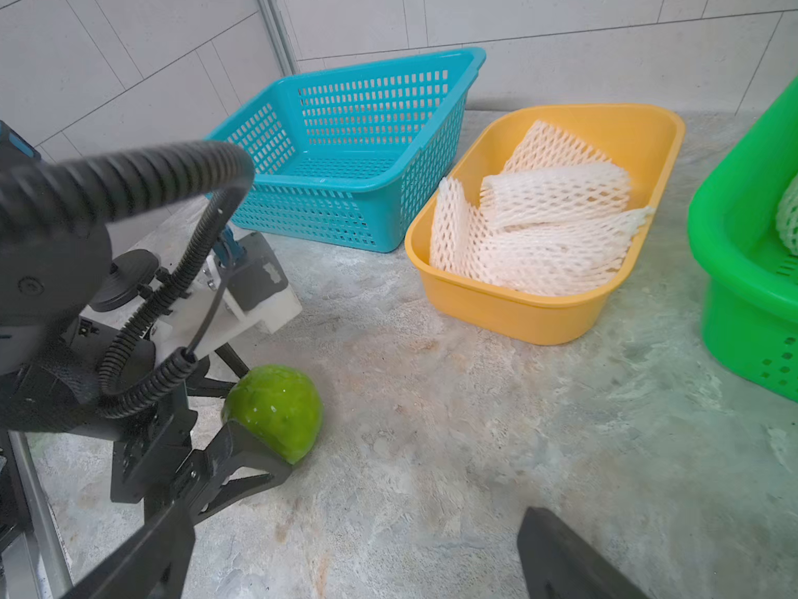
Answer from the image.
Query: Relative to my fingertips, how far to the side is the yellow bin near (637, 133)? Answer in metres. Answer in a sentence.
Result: To line the gripper up with the yellow bin near (637, 133), it needs to move 0.261 metres right.
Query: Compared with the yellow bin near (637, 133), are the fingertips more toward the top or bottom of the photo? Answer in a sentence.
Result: The fingertips are closer to the bottom edge than the yellow bin near (637, 133).
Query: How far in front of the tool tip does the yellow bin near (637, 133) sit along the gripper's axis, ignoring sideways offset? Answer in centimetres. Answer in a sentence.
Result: Depth-wise, along the approach, the yellow bin near (637, 133) lies in front of the fingers by 30.4 centimetres.
